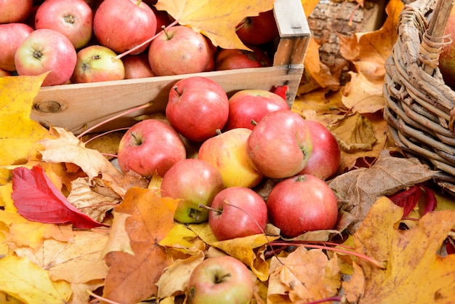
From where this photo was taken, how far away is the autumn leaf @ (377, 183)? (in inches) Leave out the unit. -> 27
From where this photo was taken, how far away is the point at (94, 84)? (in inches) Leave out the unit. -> 30
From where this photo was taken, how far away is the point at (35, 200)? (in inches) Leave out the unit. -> 26
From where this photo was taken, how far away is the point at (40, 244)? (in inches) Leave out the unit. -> 25
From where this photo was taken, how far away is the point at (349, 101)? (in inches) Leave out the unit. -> 35
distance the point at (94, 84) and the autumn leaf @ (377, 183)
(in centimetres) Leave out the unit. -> 33
